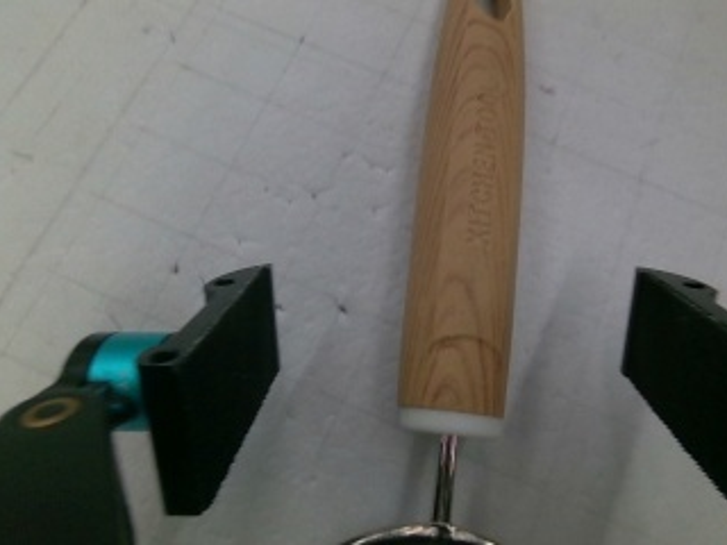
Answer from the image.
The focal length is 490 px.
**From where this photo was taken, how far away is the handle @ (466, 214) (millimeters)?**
Approximately 99 mm

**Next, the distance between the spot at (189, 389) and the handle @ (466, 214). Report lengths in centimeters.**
Approximately 6.1 cm

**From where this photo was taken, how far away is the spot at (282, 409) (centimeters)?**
Approximately 10.8 cm

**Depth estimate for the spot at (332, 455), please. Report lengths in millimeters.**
Approximately 106 mm

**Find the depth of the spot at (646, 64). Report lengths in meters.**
Approximately 0.129 m

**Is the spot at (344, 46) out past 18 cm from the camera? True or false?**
False

